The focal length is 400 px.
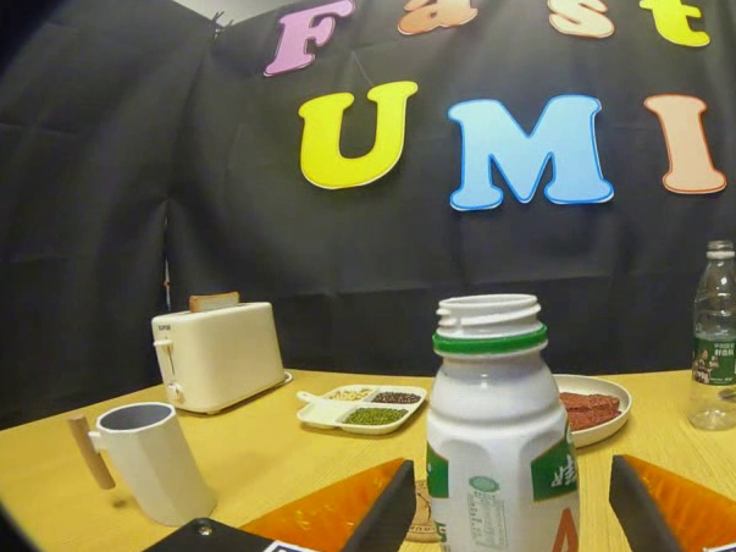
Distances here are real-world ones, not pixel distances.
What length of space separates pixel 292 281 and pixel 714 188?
3.311 feet

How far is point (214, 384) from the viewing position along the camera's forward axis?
555 millimetres

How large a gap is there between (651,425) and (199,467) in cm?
52.3

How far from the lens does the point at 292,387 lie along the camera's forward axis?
0.690 m

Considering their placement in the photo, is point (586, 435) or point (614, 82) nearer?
point (586, 435)

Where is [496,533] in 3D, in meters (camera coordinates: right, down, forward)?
(0.036, 0.105, 0.110)

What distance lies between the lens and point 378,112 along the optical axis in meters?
0.917

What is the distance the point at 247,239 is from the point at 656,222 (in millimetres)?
970

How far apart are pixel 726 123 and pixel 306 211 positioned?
1.041 m

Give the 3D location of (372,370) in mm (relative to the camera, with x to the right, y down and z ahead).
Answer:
(3, 241, 888)

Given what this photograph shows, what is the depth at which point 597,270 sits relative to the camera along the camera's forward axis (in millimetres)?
714

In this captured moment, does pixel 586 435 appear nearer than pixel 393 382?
Yes

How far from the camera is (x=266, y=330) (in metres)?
0.673

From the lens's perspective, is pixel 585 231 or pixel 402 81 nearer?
pixel 585 231

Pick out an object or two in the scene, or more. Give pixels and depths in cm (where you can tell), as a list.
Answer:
- pale cup [151,459]
- white juice bottle [503,468]: 11.0 cm
- divided tray [361,407]: 51.4 cm
- clear plastic water bottle [719,335]
- plate [610,418]: 34.7 cm
- round coaster [422,514]

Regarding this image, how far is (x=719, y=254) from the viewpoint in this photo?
0.290 meters

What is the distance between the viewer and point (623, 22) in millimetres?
709

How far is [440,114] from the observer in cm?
86.2
